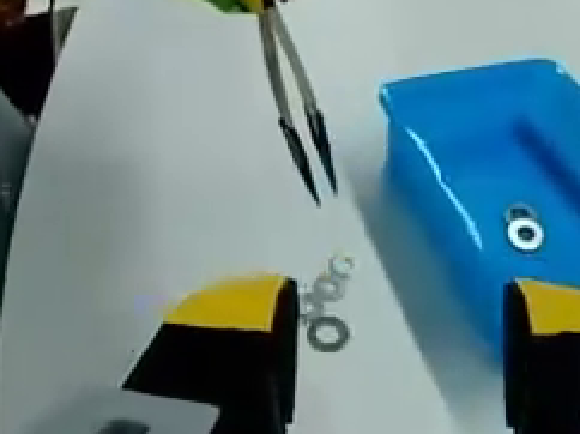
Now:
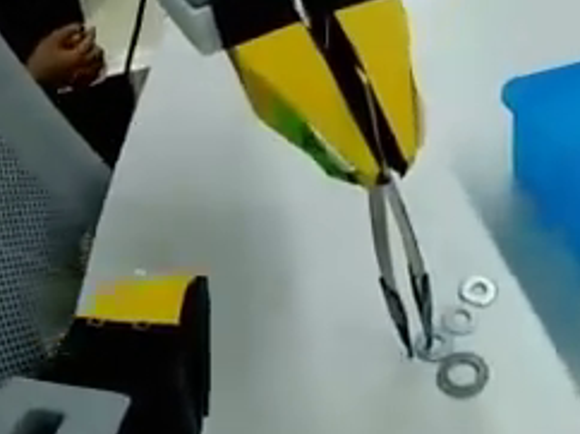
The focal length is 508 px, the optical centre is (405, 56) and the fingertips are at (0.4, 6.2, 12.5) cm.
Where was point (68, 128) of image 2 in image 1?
out of view
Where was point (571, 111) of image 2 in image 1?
[446, 113]
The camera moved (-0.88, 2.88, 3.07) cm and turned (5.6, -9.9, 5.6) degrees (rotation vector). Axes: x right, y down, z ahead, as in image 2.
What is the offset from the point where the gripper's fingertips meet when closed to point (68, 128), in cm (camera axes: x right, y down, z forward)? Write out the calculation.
Same point in image 1: out of view, so can't triangulate
Depth by eye ≈ 27.2 cm
Right of the camera ≈ -21.6 cm
Down from the camera ≈ 4.6 cm
From the fingertips = (right, down, depth) - fingertips = (-21.6, 4.6, 27.2) - (0.4, 6.2, 12.5) = (-22.0, -1.6, 14.7) cm
Between the fingers? no
